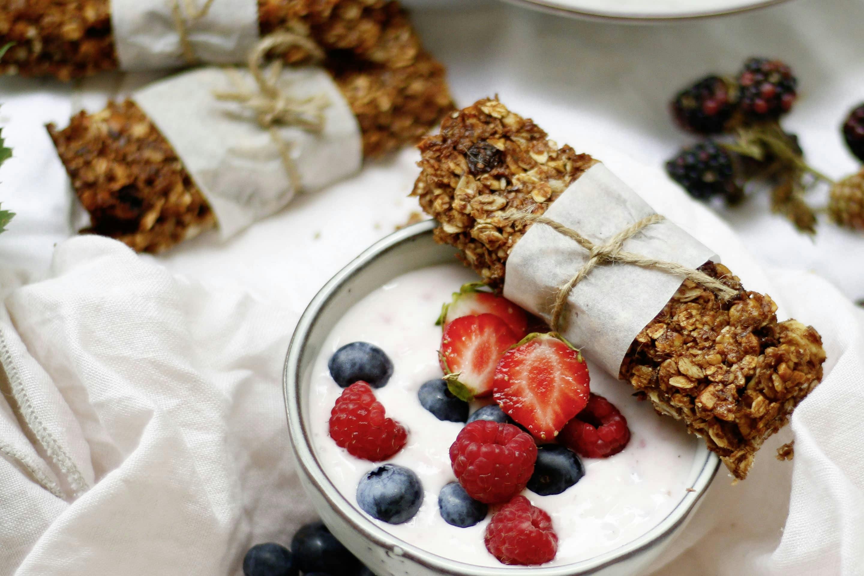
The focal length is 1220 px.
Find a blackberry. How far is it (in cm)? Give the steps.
Position in the image: (705, 172)
Opposite edges: (674, 157), (740, 189)
Size in the image = sqrt((740 - 674)^2 + (189 - 157)^2) = 73 px
Physical size: about 2.3 cm
Distance = focal length * physical size / size in the image = 1220 * 2.3 / 73 = 38.4 cm
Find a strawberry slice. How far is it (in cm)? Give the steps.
Position in the image: (542, 383)
Opposite edges: (542, 334), (542, 440)
Size in the image = 440 - 334 = 106 px
Physical size: about 2.5 cm
Distance = focal length * physical size / size in the image = 1220 * 2.5 / 106 = 28.8 cm
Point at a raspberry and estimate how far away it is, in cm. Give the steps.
Position in the image: (493, 460)
Opposite edges: (450, 451), (533, 470)
Size in the image = sqrt((533 - 450)^2 + (470 - 451)^2) = 85 px
Physical size: about 1.9 cm
Distance = focal length * physical size / size in the image = 1220 * 1.9 / 85 = 27.3 cm
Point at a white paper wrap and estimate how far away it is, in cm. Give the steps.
Position in the image: (250, 146)
Opposite edges: (132, 97), (360, 163)
Size in the image = sqrt((360 - 132)^2 + (163 - 97)^2) = 237 px
Physical size: about 7.2 cm
Distance = focal length * physical size / size in the image = 1220 * 7.2 / 237 = 37.1 cm
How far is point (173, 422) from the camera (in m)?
0.309
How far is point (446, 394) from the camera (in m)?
0.294
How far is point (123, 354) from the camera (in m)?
0.312
